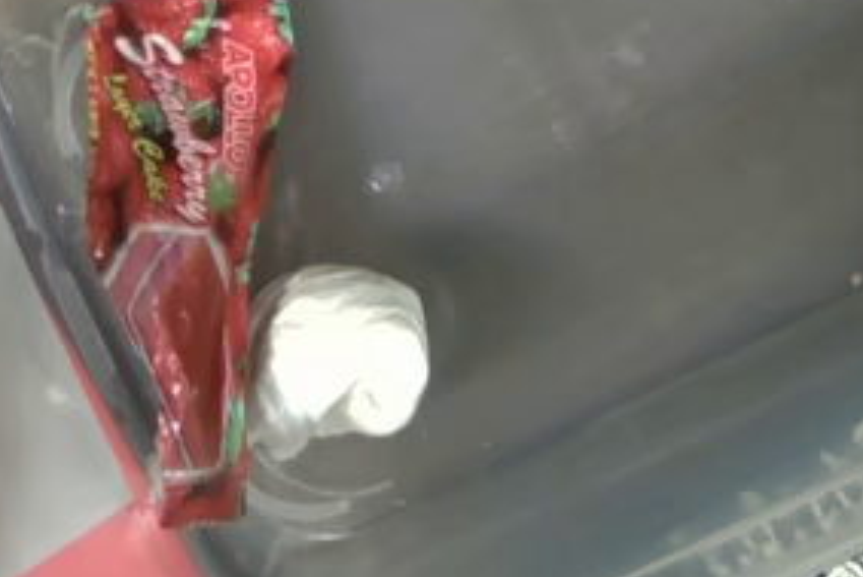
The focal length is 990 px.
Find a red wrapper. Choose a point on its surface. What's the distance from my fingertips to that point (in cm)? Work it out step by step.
Where the fingertips would meet: at (443, 522), depth: about 9.5 cm
Red wrapper: at (193, 41), depth: about 25.9 cm
Forward = object depth - fingertip depth = 25.9 - 9.5 = 16.4 cm
Right of the fingertips: about -6.6 cm
Down from the fingertips: about -6.5 cm
Straight-line distance = sqrt(forward^2 + right^2 + down^2) = sqrt(16.4^2 + (-6.6)^2 + (-6.5)^2) = 18.8 cm
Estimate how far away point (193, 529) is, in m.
0.258
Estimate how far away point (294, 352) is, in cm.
22.9
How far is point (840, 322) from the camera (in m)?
0.254
